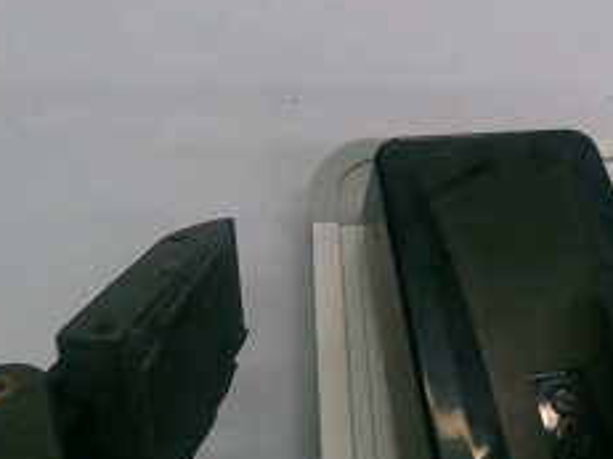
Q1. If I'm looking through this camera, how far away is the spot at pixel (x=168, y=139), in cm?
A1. about 16.4cm

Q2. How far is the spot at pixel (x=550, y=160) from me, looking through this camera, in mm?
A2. about 112mm

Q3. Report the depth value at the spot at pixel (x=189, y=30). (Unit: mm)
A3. about 185mm

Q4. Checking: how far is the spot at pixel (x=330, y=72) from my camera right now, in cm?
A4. about 17.7cm

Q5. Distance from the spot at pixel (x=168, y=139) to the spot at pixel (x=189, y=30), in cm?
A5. about 4.2cm

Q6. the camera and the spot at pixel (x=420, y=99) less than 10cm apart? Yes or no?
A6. no

